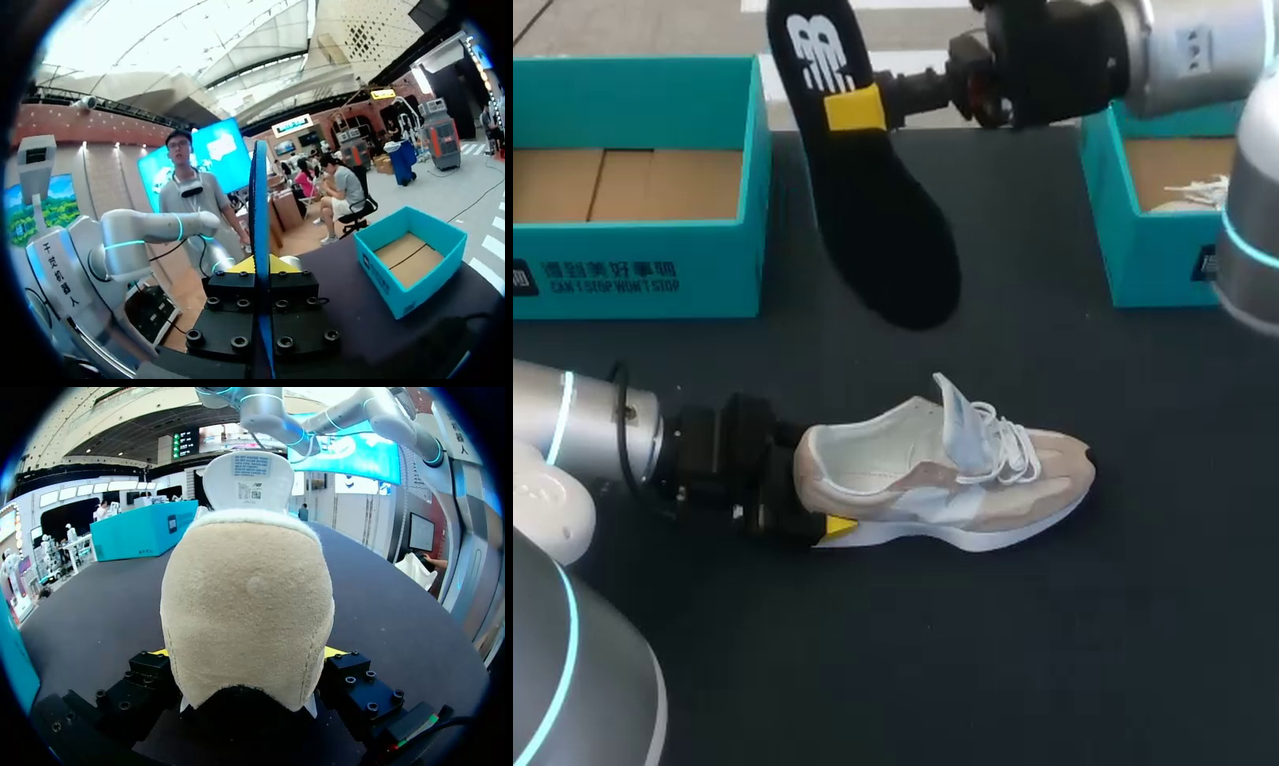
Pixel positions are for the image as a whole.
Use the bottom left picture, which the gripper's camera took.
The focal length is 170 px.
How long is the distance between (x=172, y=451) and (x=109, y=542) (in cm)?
755.7

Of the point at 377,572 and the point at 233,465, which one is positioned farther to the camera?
the point at 377,572

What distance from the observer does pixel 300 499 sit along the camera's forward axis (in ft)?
17.477

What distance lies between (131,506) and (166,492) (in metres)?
1.842

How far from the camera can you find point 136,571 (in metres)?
0.311

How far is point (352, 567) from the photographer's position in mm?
318

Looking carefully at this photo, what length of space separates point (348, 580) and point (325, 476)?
5563 millimetres

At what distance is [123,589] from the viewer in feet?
0.791

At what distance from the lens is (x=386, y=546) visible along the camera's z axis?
1.393 meters

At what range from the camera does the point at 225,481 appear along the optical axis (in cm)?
11.5

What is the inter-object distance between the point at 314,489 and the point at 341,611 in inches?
241.18

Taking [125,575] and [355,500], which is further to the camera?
[355,500]

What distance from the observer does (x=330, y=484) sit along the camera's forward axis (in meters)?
4.048

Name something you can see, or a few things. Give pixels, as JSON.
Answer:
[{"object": "shoe", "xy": [246, 600]}]

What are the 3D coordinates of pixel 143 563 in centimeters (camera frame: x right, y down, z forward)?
(-26.7, -4.3, 35.7)

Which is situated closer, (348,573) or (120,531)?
(348,573)

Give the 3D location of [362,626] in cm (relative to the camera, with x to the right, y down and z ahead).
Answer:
(13.3, 5.5, 16.1)

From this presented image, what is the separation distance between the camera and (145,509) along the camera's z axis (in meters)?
0.331
